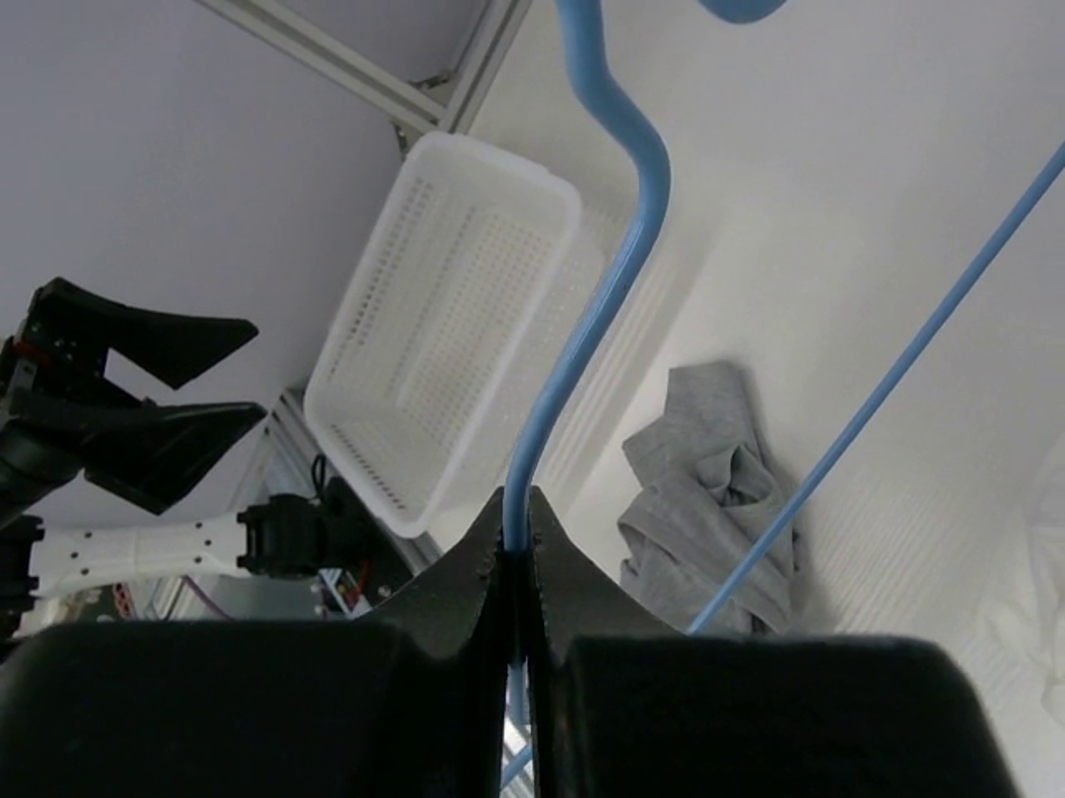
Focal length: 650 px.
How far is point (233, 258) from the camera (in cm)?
81.5
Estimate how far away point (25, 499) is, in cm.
34.8
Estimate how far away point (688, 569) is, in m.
0.45
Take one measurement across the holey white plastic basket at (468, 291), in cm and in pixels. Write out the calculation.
Real size: about 35.2 cm
Edges: (366, 503), (529, 161)
Size in the image = sqrt((529 - 366)^2 + (503 - 161)^2) = 379 px
